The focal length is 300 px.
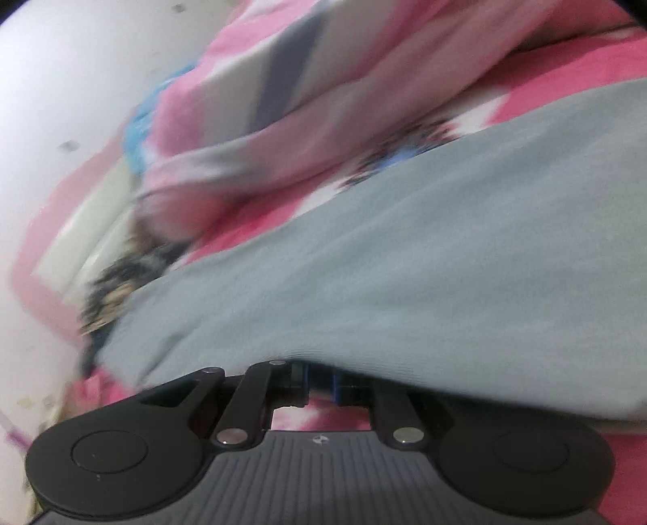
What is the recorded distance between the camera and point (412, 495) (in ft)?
0.134

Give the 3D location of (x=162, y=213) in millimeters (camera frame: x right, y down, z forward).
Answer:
(-317, -126, 546)

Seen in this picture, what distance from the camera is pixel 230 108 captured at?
0.300 m

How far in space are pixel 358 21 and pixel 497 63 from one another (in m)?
0.141

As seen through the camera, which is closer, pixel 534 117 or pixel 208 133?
pixel 534 117

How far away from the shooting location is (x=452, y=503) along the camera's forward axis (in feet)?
0.123

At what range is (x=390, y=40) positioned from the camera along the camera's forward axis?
0.210 meters

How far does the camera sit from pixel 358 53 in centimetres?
22.3

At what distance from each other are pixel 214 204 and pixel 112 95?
1355mm

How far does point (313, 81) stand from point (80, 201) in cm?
130.8

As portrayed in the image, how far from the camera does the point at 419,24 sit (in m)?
0.192

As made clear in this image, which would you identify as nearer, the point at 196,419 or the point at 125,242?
the point at 196,419

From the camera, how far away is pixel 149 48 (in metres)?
1.204

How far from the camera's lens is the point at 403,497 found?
40 millimetres

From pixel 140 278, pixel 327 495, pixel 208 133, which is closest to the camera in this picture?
pixel 327 495

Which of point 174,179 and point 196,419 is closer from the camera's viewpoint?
point 196,419

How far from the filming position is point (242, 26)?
29.1cm

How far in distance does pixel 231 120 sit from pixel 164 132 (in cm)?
17.0

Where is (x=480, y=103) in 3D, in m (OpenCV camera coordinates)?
(0.153, -0.163, 0.222)

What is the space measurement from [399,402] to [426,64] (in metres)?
0.285

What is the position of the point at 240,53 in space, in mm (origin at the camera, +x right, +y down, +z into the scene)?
(-79, -224, 237)

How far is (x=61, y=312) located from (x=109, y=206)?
51.6cm

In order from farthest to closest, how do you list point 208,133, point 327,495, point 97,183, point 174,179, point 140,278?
point 97,183 > point 140,278 > point 174,179 > point 208,133 > point 327,495
